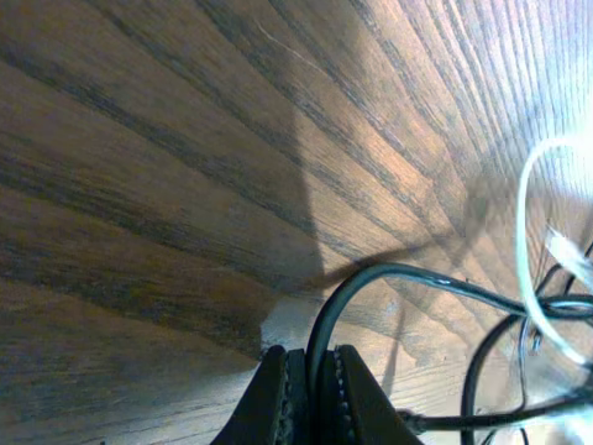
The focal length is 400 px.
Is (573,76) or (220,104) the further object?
(573,76)

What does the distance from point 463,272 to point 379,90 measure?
0.398ft

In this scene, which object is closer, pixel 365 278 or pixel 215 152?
pixel 215 152

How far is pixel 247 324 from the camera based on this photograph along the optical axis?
0.088m

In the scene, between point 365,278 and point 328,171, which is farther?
point 365,278

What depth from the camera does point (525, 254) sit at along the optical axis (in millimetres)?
261

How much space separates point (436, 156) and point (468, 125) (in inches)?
0.76

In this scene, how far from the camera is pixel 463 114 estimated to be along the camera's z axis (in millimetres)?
122

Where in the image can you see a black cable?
(326, 314)

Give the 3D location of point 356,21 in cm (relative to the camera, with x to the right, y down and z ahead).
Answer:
(1.2, -3.9, 7.6)

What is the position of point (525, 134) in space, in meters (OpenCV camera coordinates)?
(0.100, -0.038, 0.170)

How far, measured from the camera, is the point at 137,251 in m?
0.063

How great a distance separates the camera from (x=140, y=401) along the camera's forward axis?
2.93 inches

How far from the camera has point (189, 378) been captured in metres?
0.081

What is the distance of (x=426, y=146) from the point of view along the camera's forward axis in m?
0.113

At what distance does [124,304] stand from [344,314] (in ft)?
0.219

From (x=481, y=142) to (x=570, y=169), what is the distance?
0.173m

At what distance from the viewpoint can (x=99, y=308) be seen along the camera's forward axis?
0.203 feet
